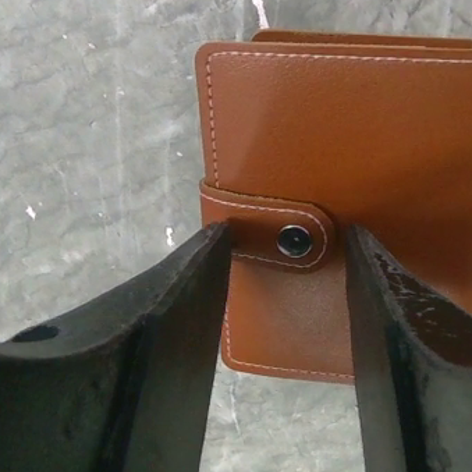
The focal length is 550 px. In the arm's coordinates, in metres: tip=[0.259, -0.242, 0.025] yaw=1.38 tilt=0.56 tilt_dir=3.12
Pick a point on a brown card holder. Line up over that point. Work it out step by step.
Brown card holder: at (383, 134)
Where the gripper would land: (313, 240)
Error right in the image: about 0.018 m
Error up in the image: about 0.031 m
Image right, in the arm's axes = (cos(yaw), sin(yaw)) = (cos(1.38), sin(1.38)) = (0.190, 0.982)
Image up, in the arm's axes = (-sin(yaw), cos(yaw)) = (-0.982, 0.190)
Move = error right * image right + error up * image up = 0.018 * (0.190, 0.982) + 0.031 * (-0.982, 0.190) = (-0.027, 0.024) m
Target = tip + move = (0.259, -0.242) + (-0.027, 0.024) = (0.232, -0.218) m
Length of the move = sqrt((-0.027)^2 + 0.024^2) = 0.036 m
Lined up before the move (within 0.02 m)? 0.036 >= 0.02, so no
